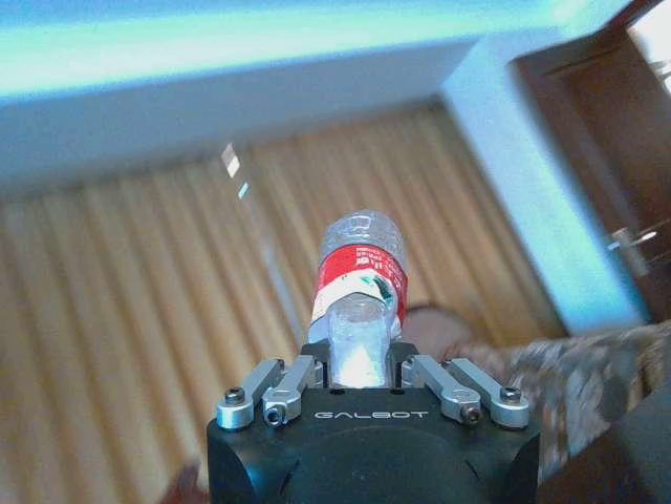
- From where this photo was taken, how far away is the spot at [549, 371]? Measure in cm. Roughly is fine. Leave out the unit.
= 142
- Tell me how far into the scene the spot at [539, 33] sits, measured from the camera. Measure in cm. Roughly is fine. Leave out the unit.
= 247
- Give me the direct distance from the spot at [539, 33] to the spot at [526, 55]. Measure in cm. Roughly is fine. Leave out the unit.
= 52
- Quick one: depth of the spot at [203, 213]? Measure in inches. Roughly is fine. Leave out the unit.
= 91
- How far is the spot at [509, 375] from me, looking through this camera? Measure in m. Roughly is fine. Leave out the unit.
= 1.59
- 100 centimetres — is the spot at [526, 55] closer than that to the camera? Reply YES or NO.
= NO.
